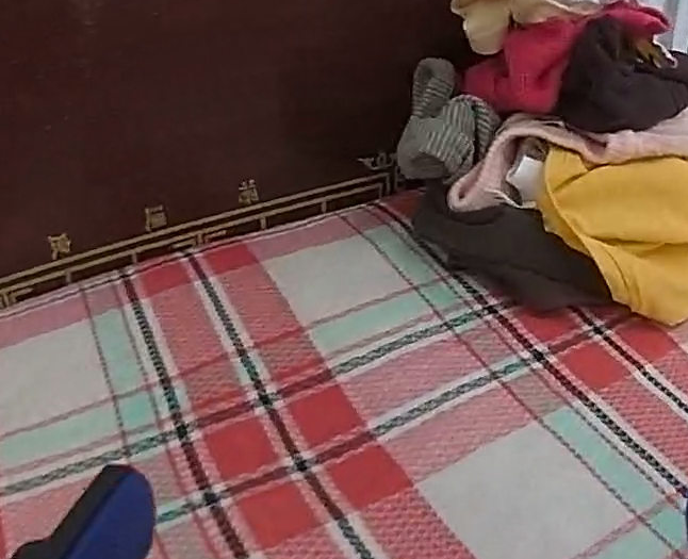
* **deeper object, the plaid bed at (338, 474) vs the headboard at (18, 133):** the headboard
* **the surface at (477, 373) distance from viewpoint:** 36.9 centimeters
* **the plaid bed at (338, 474) / the headboard at (18, 133) distance:** 32.3 centimeters
* **the surface at (521, 298)/the surface at (364, 184) closer to camera:** the surface at (521, 298)
* **distance the surface at (535, 258) to the surface at (593, 214):** 4.7 centimeters
* **farthest of the surface at (593, 214) and the surface at (357, 250):** the surface at (357, 250)
* **the surface at (44, 110) depth:** 42.4 centimeters
